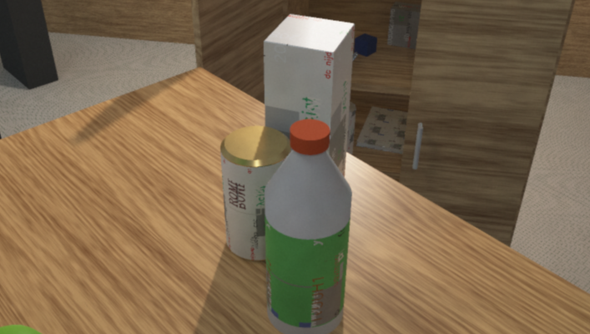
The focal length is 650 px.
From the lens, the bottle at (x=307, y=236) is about 50 centimetres away.
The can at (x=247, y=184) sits 59 centimetres from the camera.
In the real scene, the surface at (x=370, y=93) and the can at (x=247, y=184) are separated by 119 centimetres, point to point.
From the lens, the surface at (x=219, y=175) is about 76 centimetres away.
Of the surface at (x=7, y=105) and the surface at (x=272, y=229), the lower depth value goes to the surface at (x=272, y=229).
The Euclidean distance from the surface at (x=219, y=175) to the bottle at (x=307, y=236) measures 28 centimetres.
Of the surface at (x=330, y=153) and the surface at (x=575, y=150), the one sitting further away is the surface at (x=575, y=150).
